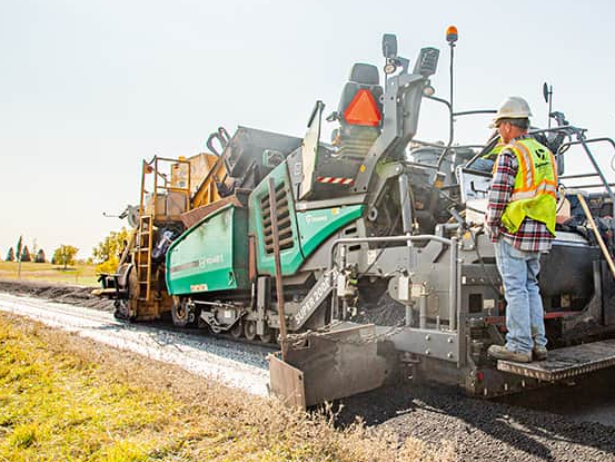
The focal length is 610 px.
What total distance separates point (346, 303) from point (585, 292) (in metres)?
2.32

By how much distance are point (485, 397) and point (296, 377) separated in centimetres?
144

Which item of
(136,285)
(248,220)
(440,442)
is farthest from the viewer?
(136,285)

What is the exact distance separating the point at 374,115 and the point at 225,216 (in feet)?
11.1

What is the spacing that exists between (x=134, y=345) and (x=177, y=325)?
276cm

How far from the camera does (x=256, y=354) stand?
813 cm

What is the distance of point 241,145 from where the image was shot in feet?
30.0

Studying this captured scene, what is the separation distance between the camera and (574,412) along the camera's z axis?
178 inches

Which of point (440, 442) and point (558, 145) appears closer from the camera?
point (440, 442)

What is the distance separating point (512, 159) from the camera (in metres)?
4.35

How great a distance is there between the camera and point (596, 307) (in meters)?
5.11

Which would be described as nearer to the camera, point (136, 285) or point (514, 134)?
point (514, 134)

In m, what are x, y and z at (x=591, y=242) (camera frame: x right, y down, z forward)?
(2.73, 0.12, 5.54)

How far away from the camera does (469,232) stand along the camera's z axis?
4797 millimetres

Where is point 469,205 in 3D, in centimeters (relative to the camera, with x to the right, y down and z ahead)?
(151, -23, 548)

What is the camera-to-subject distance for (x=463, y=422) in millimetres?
3959

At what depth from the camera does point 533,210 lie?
13.9 feet

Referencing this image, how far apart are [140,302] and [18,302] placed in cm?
919

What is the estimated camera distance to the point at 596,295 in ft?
16.8

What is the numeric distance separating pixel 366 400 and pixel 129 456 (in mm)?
1811

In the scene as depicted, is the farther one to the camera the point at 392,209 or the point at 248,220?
the point at 248,220

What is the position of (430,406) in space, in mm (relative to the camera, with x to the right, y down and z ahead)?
(903, 1265, 4408)

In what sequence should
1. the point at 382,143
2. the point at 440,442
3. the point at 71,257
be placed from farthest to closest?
the point at 71,257, the point at 382,143, the point at 440,442
